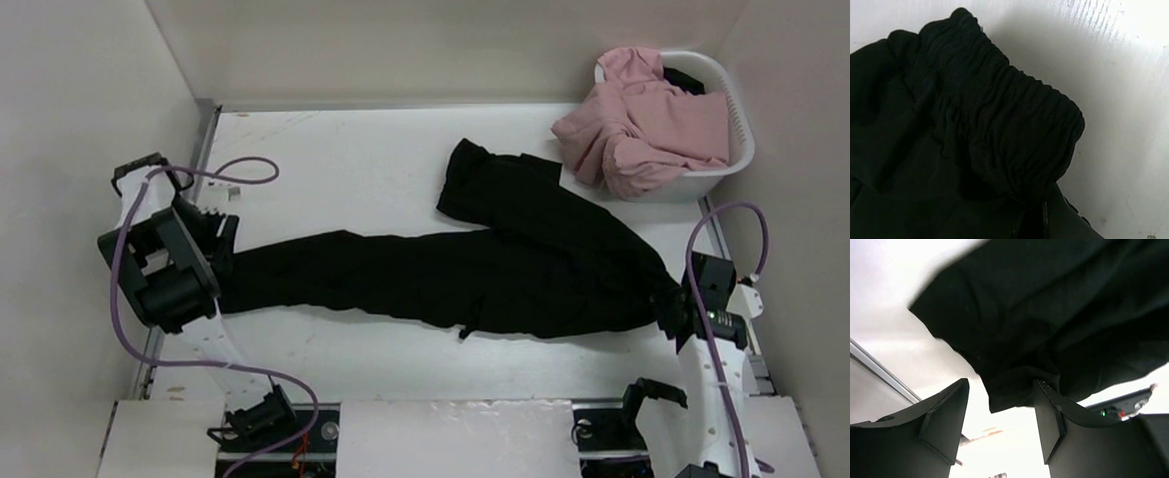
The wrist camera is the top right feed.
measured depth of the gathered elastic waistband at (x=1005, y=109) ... 12.7 centimeters.
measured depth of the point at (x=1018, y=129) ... 12.3 centimeters.
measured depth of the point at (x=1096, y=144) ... 19.5 centimeters.
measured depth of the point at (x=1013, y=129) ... 12.3 centimeters.
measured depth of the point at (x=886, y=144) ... 16.1 centimeters.
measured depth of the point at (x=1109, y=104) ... 18.5 centimeters.
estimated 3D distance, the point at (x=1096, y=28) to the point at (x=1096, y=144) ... 6.4 centimeters.
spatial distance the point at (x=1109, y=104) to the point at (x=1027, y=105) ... 7.6 centimeters.
